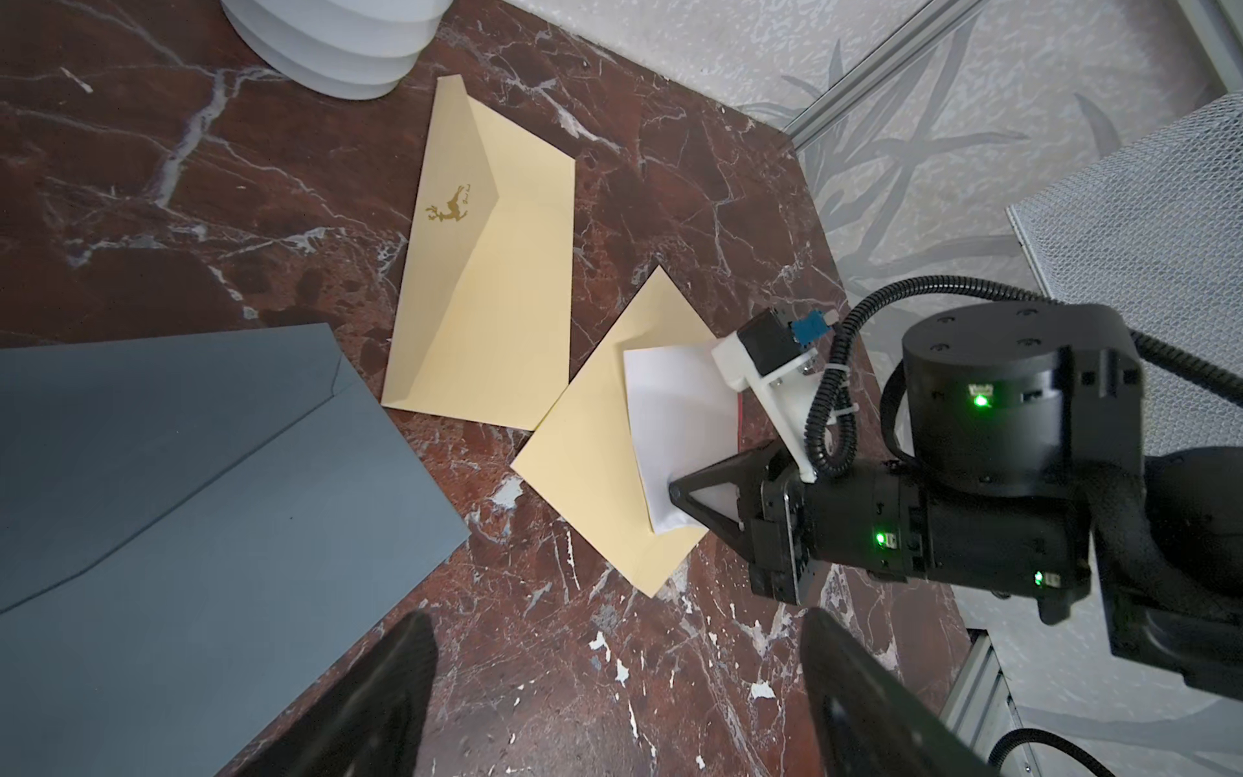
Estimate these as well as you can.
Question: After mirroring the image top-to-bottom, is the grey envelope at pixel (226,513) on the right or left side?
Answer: left

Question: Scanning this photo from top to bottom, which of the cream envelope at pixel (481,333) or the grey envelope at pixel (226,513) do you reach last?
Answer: the grey envelope

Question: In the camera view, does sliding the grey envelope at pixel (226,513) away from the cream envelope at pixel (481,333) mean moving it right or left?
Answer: left

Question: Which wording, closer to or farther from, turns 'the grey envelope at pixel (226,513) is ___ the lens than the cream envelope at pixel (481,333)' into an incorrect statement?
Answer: farther from

